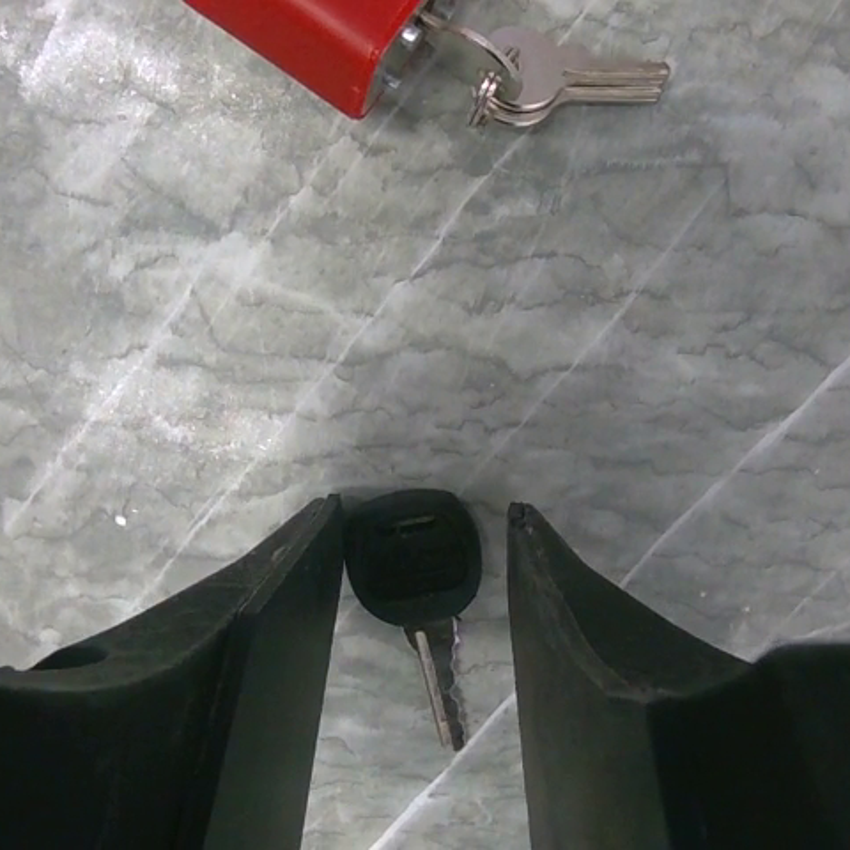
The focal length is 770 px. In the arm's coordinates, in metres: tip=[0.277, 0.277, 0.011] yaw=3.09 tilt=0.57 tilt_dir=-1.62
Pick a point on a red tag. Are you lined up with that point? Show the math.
Red tag: at (307, 36)
Spot straight below the gripper: (421, 517)
Error right in the image ≈ -0.012 m
Error up in the image ≈ 0.080 m
Image right, in the arm's axes = (cos(yaw), sin(yaw)) = (cos(3.09), sin(3.09)) = (-0.999, 0.052)
Image up, in the arm's axes = (-sin(yaw), cos(yaw)) = (-0.052, -0.999)
Move = error right × image right + error up × image up = -0.012 × (-0.999, 0.052) + 0.080 × (-0.052, -0.999) = (0.008, -0.081) m
New position = tip + move = (0.277, 0.277) + (0.008, -0.081) = (0.285, 0.196) m
Distance to move = √(0.008² + (-0.081)²) = 0.081 m
Lined up (within 0.02 m)? 0.081 ≥ 0.02, so no
